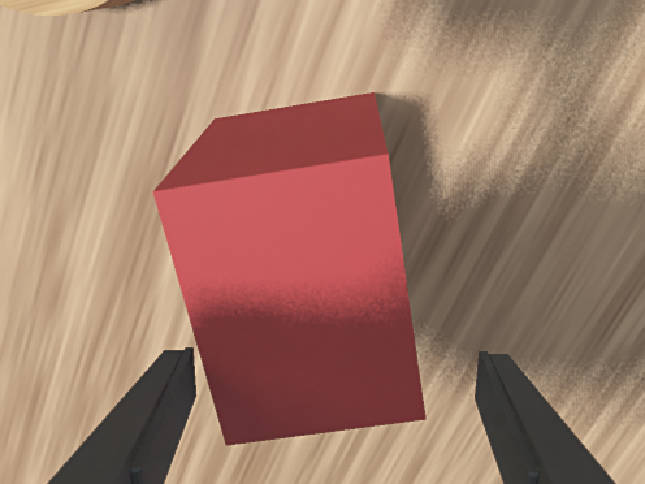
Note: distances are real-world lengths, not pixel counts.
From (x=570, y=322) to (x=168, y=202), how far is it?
0.137 metres

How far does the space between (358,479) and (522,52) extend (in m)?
0.152

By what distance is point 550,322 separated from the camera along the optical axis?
0.676ft

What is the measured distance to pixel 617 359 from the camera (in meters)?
0.211

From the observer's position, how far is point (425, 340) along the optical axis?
0.689ft

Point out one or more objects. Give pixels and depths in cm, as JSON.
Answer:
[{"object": "block", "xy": [294, 271], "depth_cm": 13.1}]

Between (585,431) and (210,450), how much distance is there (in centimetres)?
12.8

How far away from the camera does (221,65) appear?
0.587ft

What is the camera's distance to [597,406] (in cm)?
21.8

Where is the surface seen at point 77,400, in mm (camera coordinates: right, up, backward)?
(-82, -53, -223)

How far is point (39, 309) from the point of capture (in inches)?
8.27

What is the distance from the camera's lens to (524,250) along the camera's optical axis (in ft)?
0.646

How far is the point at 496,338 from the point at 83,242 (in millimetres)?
131

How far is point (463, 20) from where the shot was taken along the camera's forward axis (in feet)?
0.565

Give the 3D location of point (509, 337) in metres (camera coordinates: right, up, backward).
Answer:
(0.059, -0.030, -0.209)
